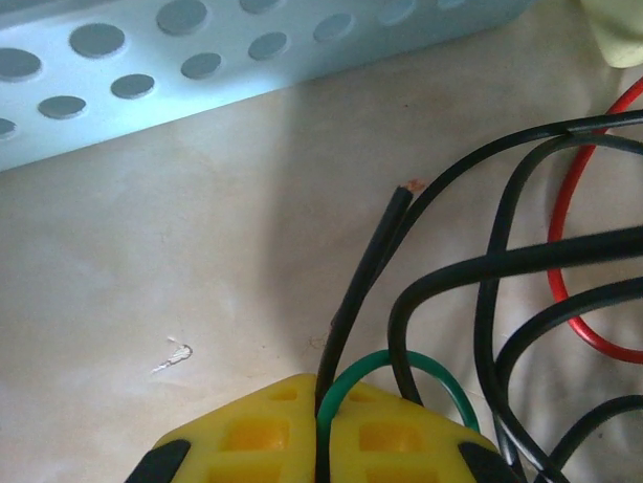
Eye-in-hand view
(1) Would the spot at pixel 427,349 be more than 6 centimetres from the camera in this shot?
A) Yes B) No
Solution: A
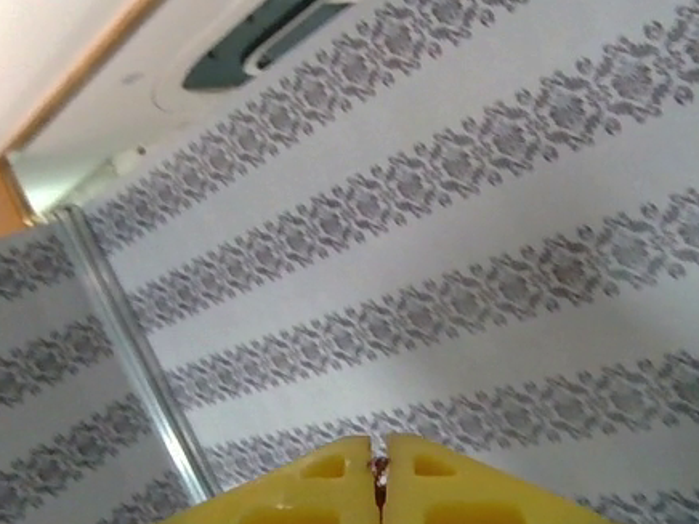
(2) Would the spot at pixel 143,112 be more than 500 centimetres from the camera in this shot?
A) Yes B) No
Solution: B
